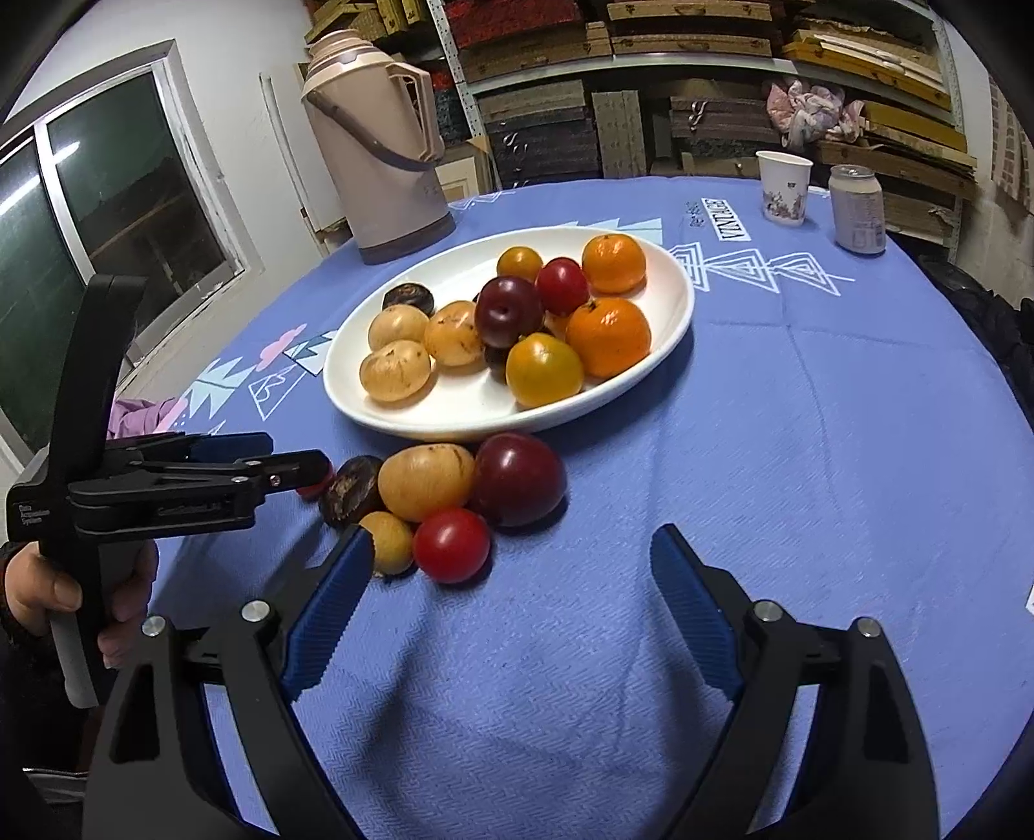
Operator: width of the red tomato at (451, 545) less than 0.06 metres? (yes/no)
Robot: yes
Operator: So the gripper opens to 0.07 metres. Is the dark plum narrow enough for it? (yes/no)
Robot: yes
